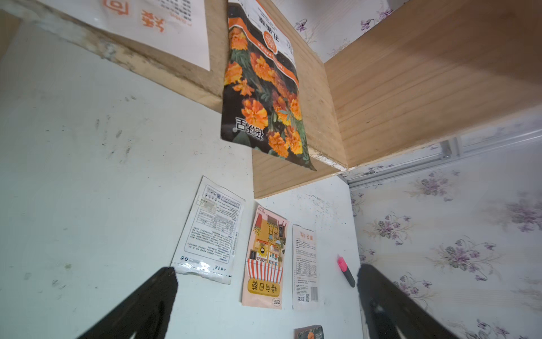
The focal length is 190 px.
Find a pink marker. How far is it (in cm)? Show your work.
Location: (341, 262)
Opposite edges: (338, 257), (353, 287)
Apparent size = √((353 − 338)² + (287 − 257)²) = 34 px
True size ≈ 11.0 cm
Depth = focal length × true size / apparent size = 190 × 11.0 / 34 = 61.5 cm
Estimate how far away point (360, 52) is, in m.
0.31
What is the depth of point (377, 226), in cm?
81.1
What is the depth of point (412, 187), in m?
0.78
